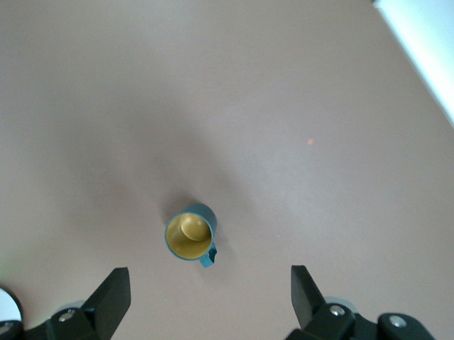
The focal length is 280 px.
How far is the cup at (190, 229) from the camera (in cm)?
51.9
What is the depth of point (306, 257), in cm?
53.3
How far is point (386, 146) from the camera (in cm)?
51.4
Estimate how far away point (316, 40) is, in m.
0.516
